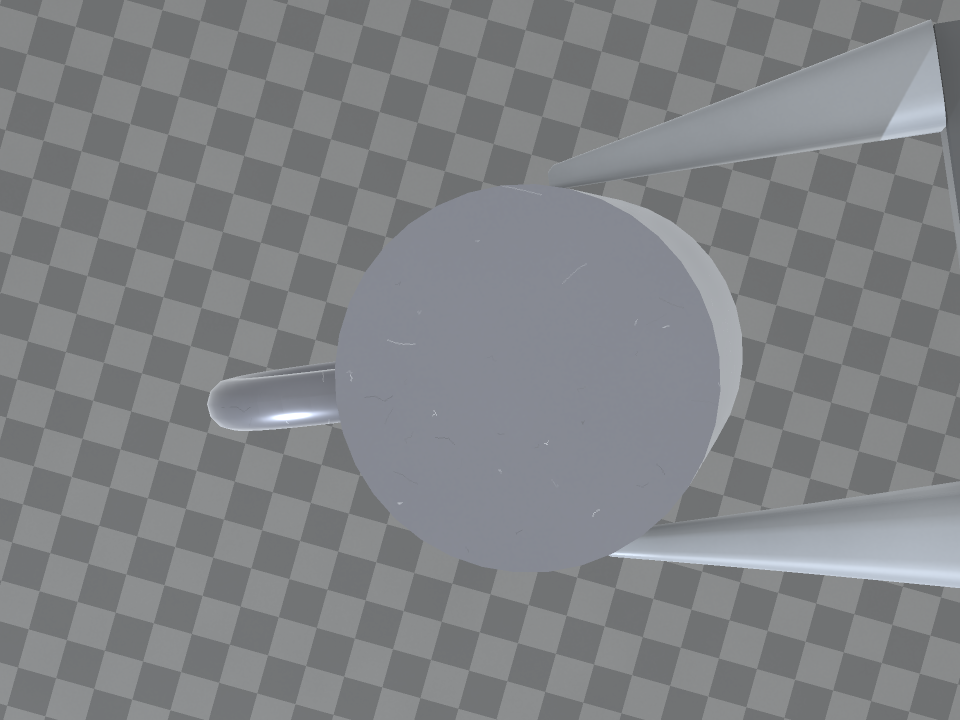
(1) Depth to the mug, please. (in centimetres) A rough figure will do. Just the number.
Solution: 39
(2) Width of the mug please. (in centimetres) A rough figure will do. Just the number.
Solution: 7
